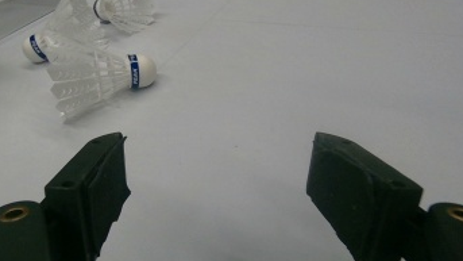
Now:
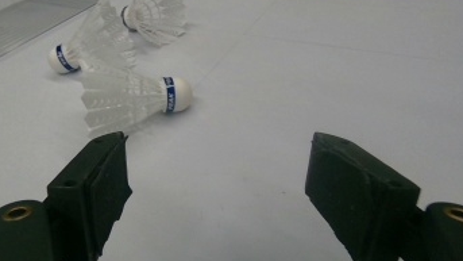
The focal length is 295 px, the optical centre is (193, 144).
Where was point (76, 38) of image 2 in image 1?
[48, 26]
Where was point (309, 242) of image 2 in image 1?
[256, 185]
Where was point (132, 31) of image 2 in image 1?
[106, 23]
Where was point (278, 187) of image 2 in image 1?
[232, 143]
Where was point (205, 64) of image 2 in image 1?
[172, 47]
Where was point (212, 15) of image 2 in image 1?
[182, 5]
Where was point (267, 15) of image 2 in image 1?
[233, 2]
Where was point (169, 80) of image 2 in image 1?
[133, 57]
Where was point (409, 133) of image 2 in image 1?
[353, 92]
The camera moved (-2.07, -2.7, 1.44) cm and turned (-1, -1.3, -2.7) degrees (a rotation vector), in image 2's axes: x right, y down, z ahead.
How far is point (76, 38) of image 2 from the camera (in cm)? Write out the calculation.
In image 1: (48, 26)
Lens distortion: small
Without the rotation = (48, 26) rotated by (1, 1.3, 2.7) degrees = (61, 15)
Parallax in y = 15 - 38 = -23 px
Pixels from centre = 15 - 144 = -129 px
Depth = (focal length * move down - pixels from centre * move ahead) / parallax = (295 * (-2.7) - (-129) * 1.44) / (-23) = (-796.5 - (-185.76)) / (-23) = -610.74 / (-23) = 26.6 cm
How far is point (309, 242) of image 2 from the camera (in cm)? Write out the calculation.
In image 1: (256, 185)
Lens distortion: small
Without the rotation = (256, 185) rotated by (1, 1.3, 2.7) degrees = (261, 183)
Parallax in y = 183 - 242 = -59 px
Pixels from centre = 183 - 144 = 39 px
Depth = (focal length * move down - pixels from centre * move ahead) / parallax = (295 * (-2.7) - 39 * 1.44) / (-59) = (-796.5 - 56.16) / (-59) = -852.66 / (-59) = 14.5 cm
